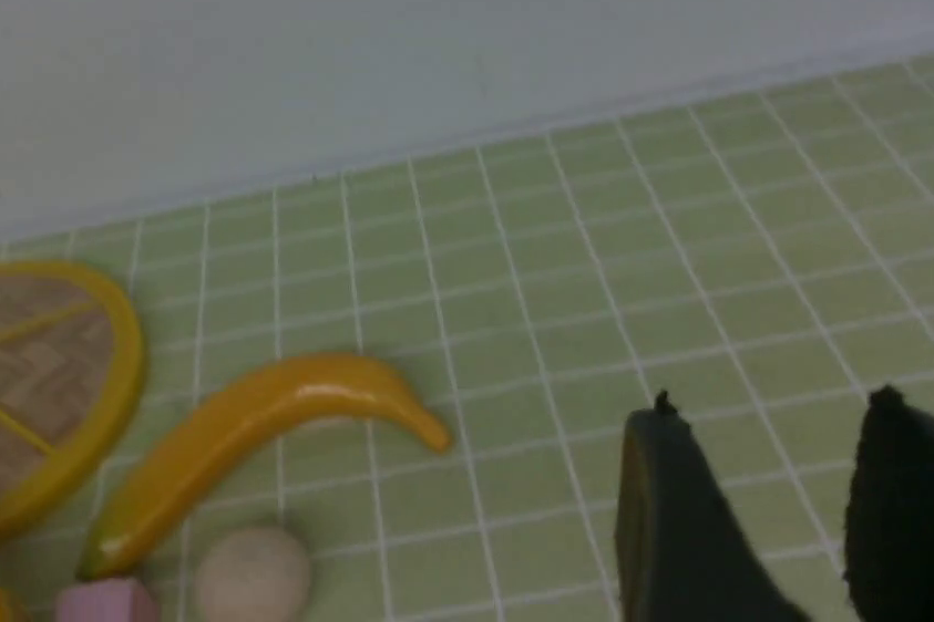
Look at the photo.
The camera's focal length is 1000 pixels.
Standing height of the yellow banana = 29mm
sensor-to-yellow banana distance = 511mm
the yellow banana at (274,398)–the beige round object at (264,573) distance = 93mm
